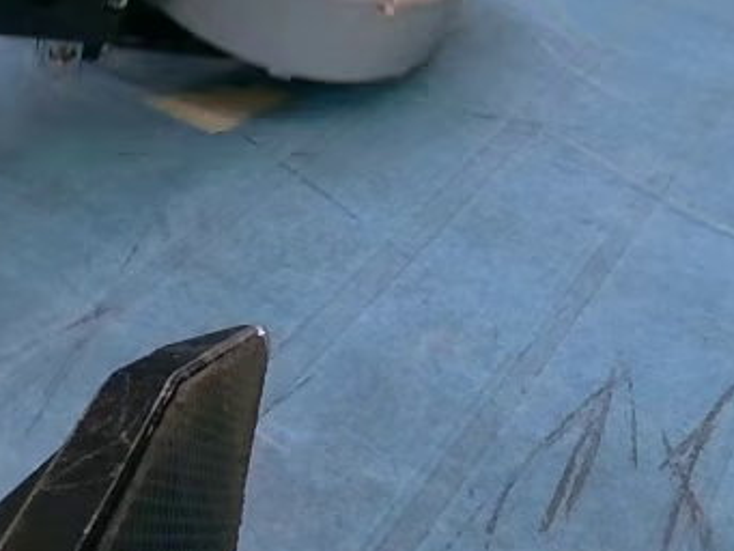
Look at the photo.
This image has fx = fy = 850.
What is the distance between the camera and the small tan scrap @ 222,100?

23.2cm

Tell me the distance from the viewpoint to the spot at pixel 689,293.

17.6cm

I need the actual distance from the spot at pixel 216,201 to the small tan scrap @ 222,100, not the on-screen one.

4.2cm

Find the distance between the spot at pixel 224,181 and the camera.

20.6cm

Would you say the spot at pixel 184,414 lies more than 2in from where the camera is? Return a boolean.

true

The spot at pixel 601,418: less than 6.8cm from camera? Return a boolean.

false

